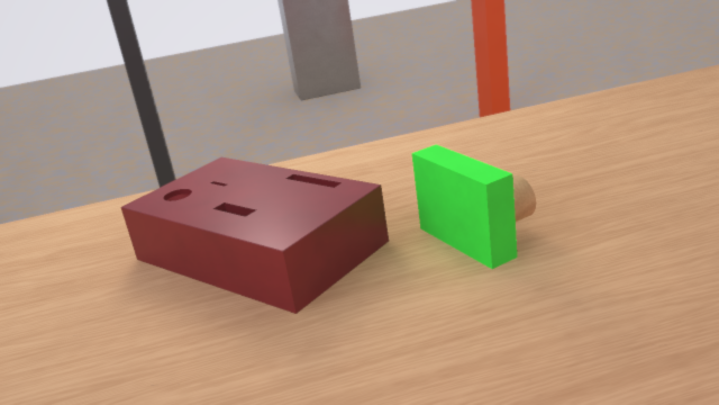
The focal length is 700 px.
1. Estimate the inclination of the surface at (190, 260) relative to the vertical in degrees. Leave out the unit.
0
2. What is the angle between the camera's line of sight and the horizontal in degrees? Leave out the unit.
25
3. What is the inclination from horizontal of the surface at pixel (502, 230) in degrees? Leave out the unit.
90
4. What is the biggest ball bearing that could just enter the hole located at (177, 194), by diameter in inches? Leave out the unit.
1
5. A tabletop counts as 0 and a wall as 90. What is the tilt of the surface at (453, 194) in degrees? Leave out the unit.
90
